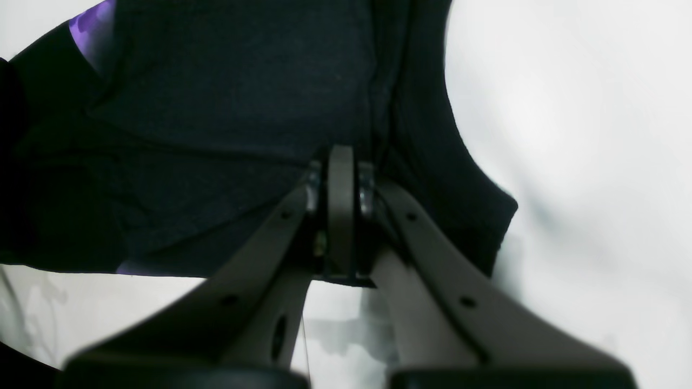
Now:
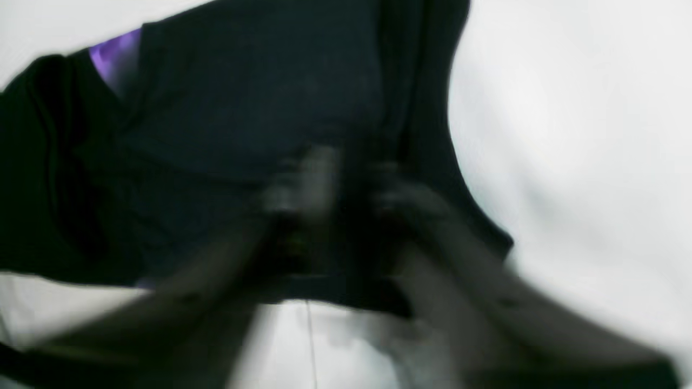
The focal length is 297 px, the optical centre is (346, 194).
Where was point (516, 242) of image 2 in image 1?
[521, 209]
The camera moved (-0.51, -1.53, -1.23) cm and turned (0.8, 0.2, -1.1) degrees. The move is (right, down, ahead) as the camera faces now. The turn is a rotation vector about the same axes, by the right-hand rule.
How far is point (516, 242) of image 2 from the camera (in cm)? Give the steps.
Match in image 1: (521, 209)
Lens distortion: small
Without the rotation = (521, 209) rotated by (-0.8, -0.2, 1.1) degrees = (519, 216)
Parallax in y = 216 - 242 = -26 px
Pixels from centre = 216 - 194 = 22 px
Depth = (focal length × move down - pixels from centre × move ahead) / parallax = (297 × (-1.53) - 22 × (-1.23)) / (-26) = (-454.41 - (-27.06)) / (-26) = -427.35 / (-26) = 16.4 cm
